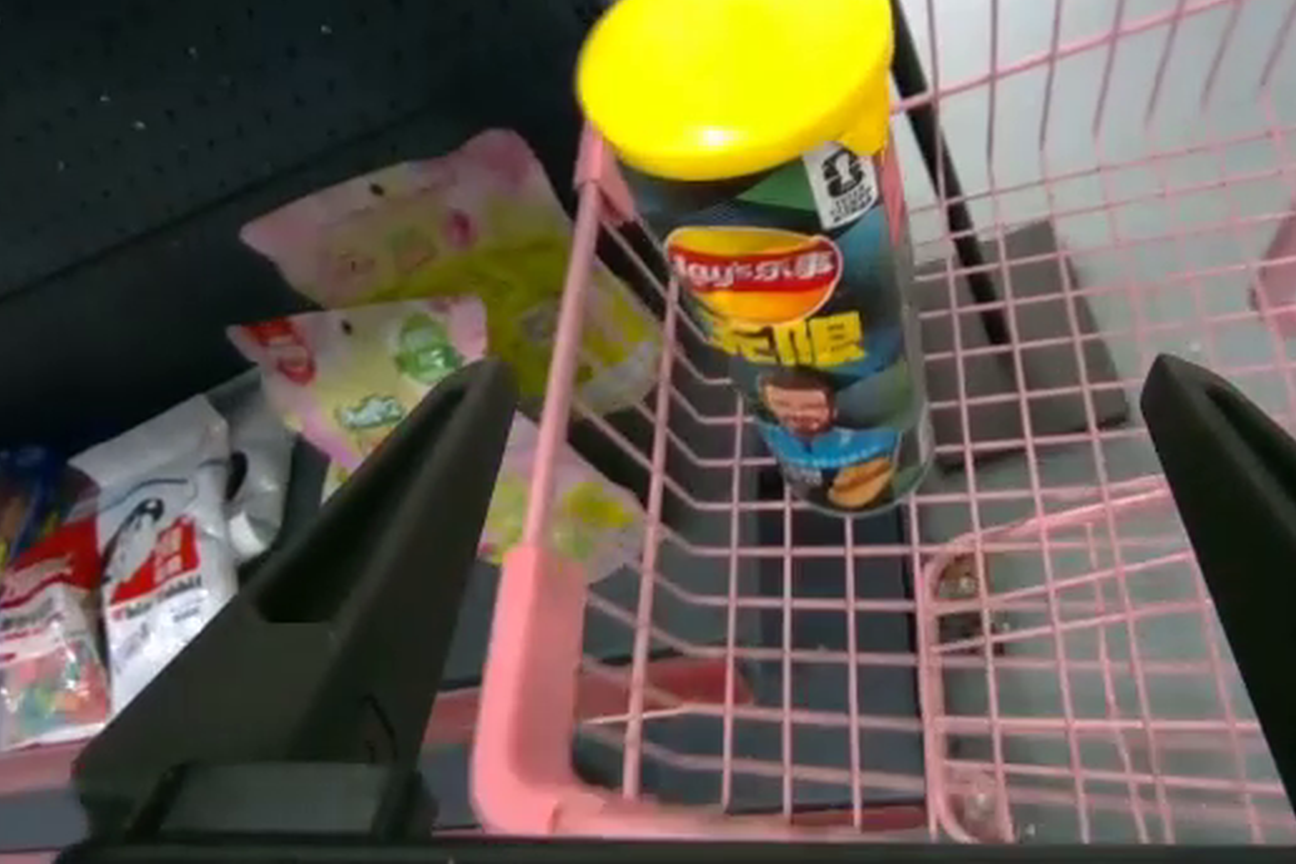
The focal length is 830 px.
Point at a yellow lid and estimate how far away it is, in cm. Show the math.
Pixel: (739, 51)
Endpoints: (578, 70), (885, 70)
Span in pixels = 885 - 578 = 307 px
Real span: about 6.9 cm
Depth = focal length * real span / span in pixels = 830 * 6.9 / 307 = 18.7 cm
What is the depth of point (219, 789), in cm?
6.1
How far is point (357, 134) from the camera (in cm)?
49.9
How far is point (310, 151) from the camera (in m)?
0.509
